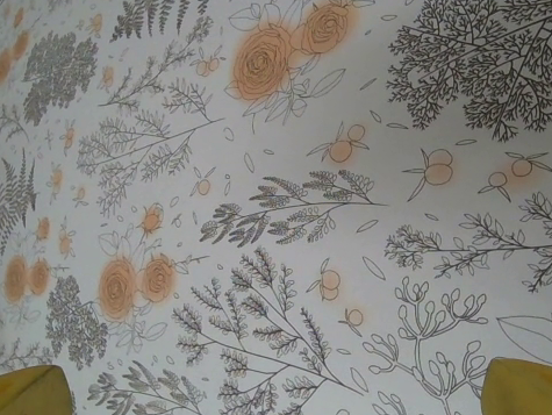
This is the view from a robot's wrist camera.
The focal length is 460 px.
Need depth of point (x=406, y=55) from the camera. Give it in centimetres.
20.3

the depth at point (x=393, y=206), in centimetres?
19.6

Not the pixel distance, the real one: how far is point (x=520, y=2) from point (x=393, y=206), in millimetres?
93

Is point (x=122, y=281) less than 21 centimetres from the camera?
no

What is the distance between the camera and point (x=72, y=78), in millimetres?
382

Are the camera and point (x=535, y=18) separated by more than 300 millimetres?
no

